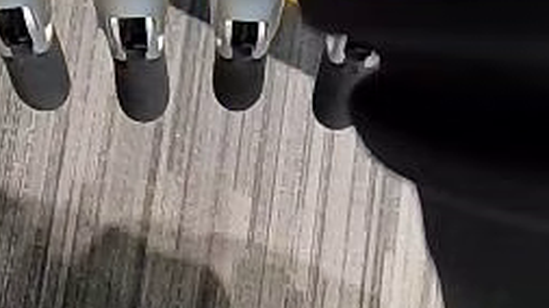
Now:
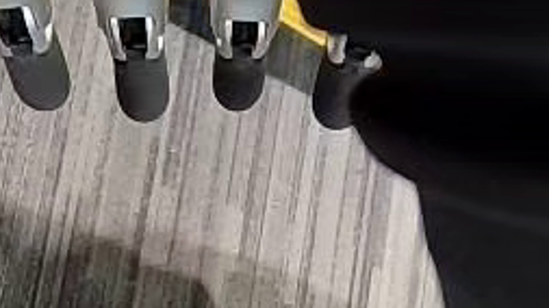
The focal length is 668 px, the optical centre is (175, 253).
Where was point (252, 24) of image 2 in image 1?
on the gripper
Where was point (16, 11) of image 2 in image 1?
on the gripper
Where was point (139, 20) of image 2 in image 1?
on the gripper
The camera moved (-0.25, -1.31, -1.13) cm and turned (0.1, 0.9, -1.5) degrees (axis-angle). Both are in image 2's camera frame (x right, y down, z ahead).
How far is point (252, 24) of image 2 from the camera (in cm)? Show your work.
In image 1: it moves with the camera, so can't triangulate
Depth: about 15.5 cm
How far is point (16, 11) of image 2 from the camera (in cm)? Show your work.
In image 1: it moves with the camera, so can't triangulate
Depth: about 15.0 cm
